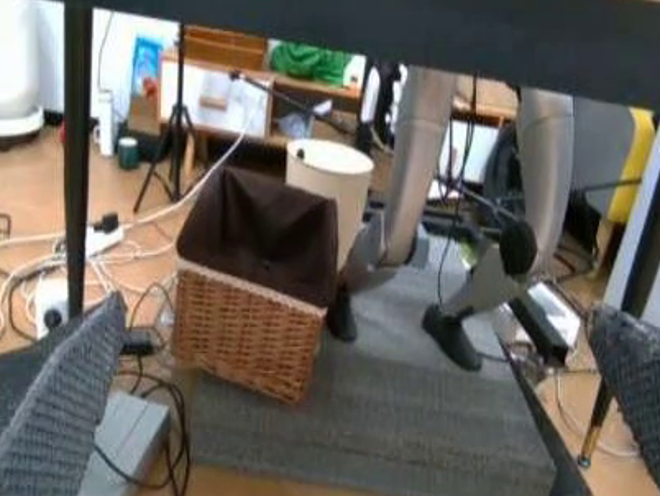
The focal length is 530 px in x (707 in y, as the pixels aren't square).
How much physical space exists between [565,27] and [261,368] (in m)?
0.89

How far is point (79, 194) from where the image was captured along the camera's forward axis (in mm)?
1024

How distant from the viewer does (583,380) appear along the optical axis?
162.9cm

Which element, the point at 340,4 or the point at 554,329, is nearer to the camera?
the point at 340,4

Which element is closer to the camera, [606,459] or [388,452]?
[388,452]

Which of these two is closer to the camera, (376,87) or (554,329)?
(376,87)

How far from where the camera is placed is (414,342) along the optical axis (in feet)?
4.56

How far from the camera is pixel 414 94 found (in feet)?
3.47

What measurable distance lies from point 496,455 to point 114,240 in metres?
1.30

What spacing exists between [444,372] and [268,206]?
0.55 metres

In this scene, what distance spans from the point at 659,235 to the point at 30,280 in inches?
62.53

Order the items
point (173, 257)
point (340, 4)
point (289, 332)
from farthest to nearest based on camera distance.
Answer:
point (173, 257)
point (289, 332)
point (340, 4)

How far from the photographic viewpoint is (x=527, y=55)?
289 millimetres

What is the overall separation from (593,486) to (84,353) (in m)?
1.41

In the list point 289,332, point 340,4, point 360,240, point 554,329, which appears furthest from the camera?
point 554,329

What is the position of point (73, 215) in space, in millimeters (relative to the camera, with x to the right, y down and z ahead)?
(-514, -49, 1040)

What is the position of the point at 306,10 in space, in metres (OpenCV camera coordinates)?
(-0.012, -0.090, 0.279)

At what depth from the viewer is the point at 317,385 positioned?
3.865 ft

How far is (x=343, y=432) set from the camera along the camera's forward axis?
1073 mm

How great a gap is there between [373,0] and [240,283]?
78.5cm

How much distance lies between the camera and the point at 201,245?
1.03 meters

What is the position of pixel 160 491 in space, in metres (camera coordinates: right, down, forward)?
(-0.336, 0.361, 1.008)

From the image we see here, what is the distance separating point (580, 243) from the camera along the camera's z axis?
2.38m
